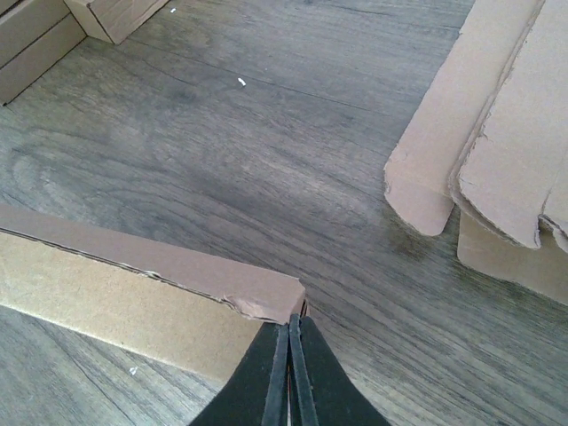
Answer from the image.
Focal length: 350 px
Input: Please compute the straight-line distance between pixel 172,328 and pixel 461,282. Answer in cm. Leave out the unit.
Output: 20
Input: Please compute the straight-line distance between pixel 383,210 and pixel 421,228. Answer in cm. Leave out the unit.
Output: 4
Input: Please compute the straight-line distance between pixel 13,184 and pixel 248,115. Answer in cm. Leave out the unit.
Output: 24
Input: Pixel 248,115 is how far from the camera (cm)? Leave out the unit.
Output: 33
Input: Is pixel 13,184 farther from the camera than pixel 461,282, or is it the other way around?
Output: pixel 13,184
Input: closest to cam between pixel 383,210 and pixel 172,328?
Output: pixel 172,328
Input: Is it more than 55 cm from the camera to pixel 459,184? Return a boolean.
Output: False
